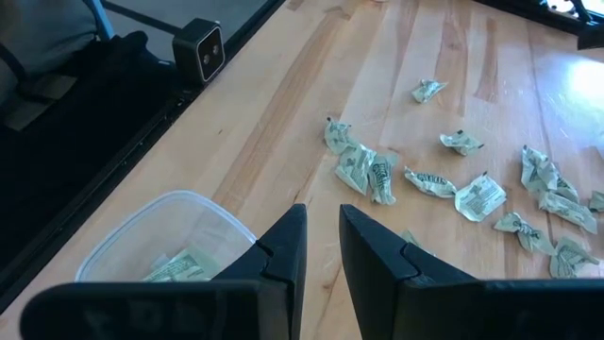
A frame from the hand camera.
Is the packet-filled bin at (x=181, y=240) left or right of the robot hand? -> Left, I think.
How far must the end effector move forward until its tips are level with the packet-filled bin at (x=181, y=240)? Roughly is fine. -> Something like 4 inches.
